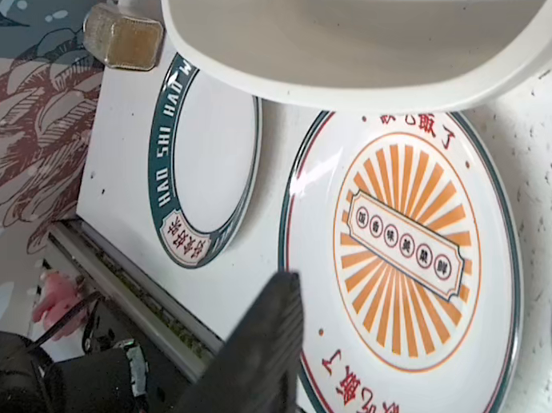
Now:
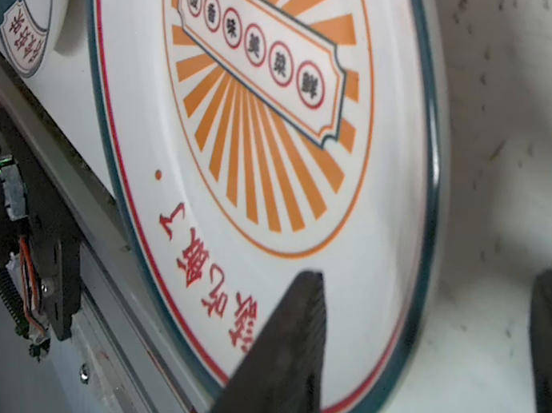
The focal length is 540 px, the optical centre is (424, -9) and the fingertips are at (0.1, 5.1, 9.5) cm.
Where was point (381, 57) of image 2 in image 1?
[490, 254]
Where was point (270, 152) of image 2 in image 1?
[413, 308]
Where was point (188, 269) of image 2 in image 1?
[345, 393]
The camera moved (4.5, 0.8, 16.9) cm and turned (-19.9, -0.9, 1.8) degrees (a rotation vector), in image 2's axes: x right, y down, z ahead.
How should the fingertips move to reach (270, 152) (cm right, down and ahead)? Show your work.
Match in image 1: (413, 308)
Lens distortion: small
Corrected for the turn = (413, 308) rotated by (19.9, 0.9, -1.8) degrees = (428, 91)
Shift in x = 428 - 270 = 158 px
Pixels from centre = 428 - 424 = 4 px
Depth = (focal length * move right - pixels from centre * move ahead) / shift = (540 * 4.5 - 4 * 16.9) / 158 = (2430 - 67.6) / 158 = 2362.4 / 158 = 15.0 cm
Right of the camera ~ -4.3 cm
Down from the camera ~ 4.2 cm
From the fingertips = (right, down, depth) - fingertips = (-4.3, 4.2, 15.0) - (0.1, 5.1, 9.5) = (-4.4, -0.9, 5.5) cm
Is that point where the fingertips would close? no
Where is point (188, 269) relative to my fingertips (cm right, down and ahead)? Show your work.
Match in image 1: (345, 393)
Lens distortion: small
Corrected for the turn = (345, 393) rotated by (19.9, 0.9, -1.8) degrees = (374, 155)
Shift in x = 374 - 188 = 186 px
Pixels from centre = 374 - 424 = -50 px
Depth = (focal length * move right - pixels from centre * move ahead) / shift = (540 * 4.5 - (-50) * 16.9) / 186 = (2430 - (-845)) / 186 = 3275 / 186 = 17.6 cm
Right of the camera ~ -7.7 cm
Down from the camera ~ 8.5 cm
From the fingertips = (right, down, depth) - fingertips = (-7.7, 8.5, 17.6) - (0.1, 5.1, 9.5) = (-7.8, 3.4, 8.1) cm
Is that point where the fingertips would close? no
